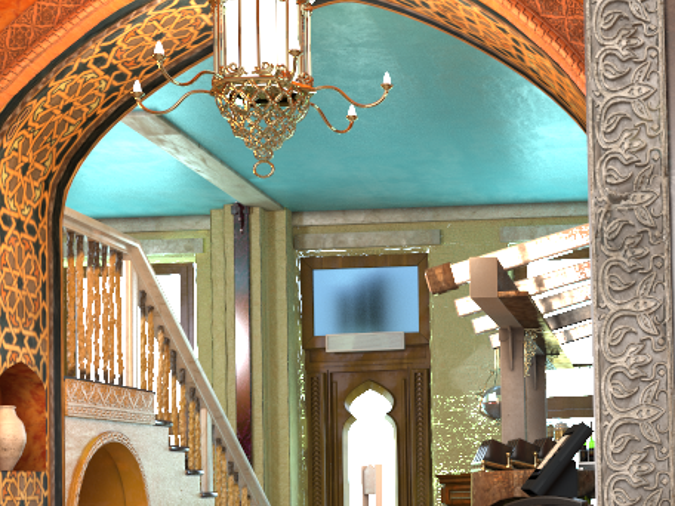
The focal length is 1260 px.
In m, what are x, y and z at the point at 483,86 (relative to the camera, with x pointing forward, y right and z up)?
(10.80, 1.17, 1.38)

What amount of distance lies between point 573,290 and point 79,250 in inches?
151

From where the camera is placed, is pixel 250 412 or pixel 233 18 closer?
pixel 233 18

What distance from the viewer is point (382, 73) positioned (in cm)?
1056

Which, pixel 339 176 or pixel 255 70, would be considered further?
pixel 339 176

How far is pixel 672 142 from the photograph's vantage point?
3939 mm

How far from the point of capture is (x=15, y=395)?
8692mm

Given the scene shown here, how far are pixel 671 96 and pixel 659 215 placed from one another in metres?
0.41

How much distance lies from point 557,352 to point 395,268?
4251 millimetres

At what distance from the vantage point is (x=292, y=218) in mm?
15706

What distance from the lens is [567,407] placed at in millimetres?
14754

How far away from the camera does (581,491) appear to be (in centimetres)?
1208

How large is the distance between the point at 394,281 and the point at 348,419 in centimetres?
172

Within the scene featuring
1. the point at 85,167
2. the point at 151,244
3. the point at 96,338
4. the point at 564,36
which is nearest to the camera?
the point at 564,36

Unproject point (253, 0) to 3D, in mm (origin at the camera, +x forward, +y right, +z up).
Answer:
(6610, -383, 1189)

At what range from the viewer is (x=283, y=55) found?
658 cm

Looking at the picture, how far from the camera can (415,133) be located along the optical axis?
12274 mm

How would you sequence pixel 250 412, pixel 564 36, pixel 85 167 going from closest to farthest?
pixel 564 36 < pixel 85 167 < pixel 250 412

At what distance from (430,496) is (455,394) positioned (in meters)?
1.24

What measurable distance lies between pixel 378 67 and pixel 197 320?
20.2 feet

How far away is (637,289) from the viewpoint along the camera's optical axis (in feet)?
12.4

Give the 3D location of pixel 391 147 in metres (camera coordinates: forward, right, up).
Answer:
(12.76, 0.51, 1.02)

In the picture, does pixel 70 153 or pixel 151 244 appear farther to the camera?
pixel 151 244
